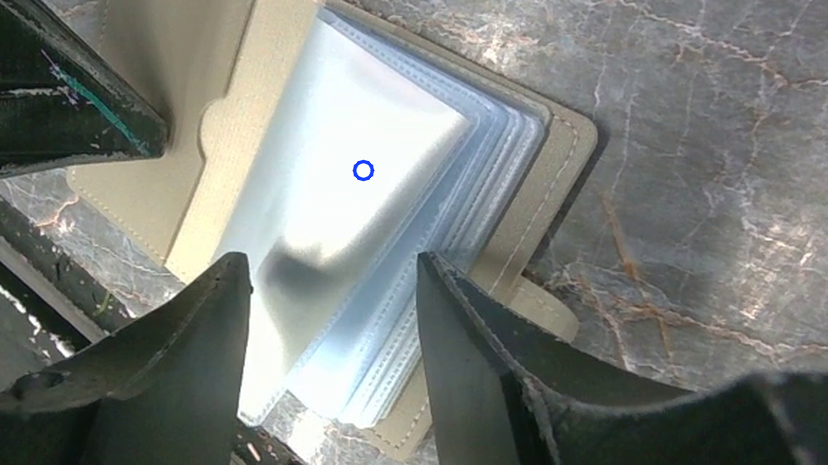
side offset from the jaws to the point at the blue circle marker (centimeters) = 0.8 to the right
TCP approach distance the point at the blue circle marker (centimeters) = 2.2
